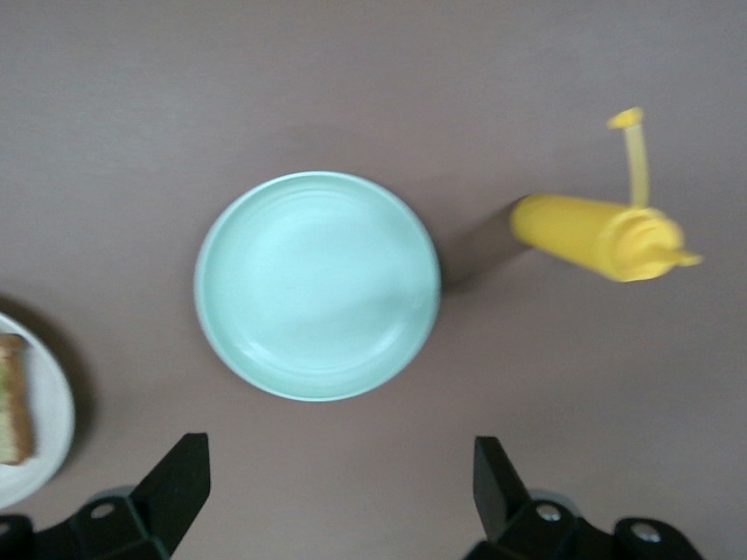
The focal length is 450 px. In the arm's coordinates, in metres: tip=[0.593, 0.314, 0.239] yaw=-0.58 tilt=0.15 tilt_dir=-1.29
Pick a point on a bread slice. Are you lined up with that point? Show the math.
Bread slice: at (19, 431)
Going straight down, the gripper lands at: (329, 291)
Error right in the image ≈ -0.265 m
Error up in the image ≈ -0.106 m
Image right, in the arm's axes = (cos(yaw), sin(yaw)) = (cos(-0.58), sin(-0.58)) = (0.836, -0.548)
Image up, in the arm's axes = (-sin(yaw), cos(yaw)) = (0.548, 0.836)
Move = error right * image right + error up * image up = -0.265 * (0.836, -0.548) + (-0.106) * (0.548, 0.836) = (-0.280, 0.057) m
New position = tip + move = (0.593, 0.314) + (-0.280, 0.057) = (0.313, 0.371) m
Length of the move = sqrt((-0.280)^2 + 0.057^2) = 0.286 m
Lined up (within 0.02 m)? 0.286 >= 0.02, so no
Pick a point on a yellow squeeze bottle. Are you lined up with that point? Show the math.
Yellow squeeze bottle: at (621, 242)
Going straight down, the gripper lands at: (329, 291)
Error right in the image ≈ 0.174 m
Error up in the image ≈ 0.057 m
Image right, in the arm's axes = (cos(yaw), sin(yaw)) = (cos(-0.58), sin(-0.58)) = (0.836, -0.548)
Image up, in the arm's axes = (-sin(yaw), cos(yaw)) = (0.548, 0.836)
Move = error right * image right + error up * image up = 0.174 * (0.836, -0.548) + 0.057 * (0.548, 0.836) = (0.177, -0.048) m
New position = tip + move = (0.593, 0.314) + (0.177, -0.048) = (0.770, 0.266) m
Length of the move = sqrt(0.177^2 + (-0.048)^2) = 0.183 m
Lined up (within 0.02 m)? 0.183 >= 0.02, so no
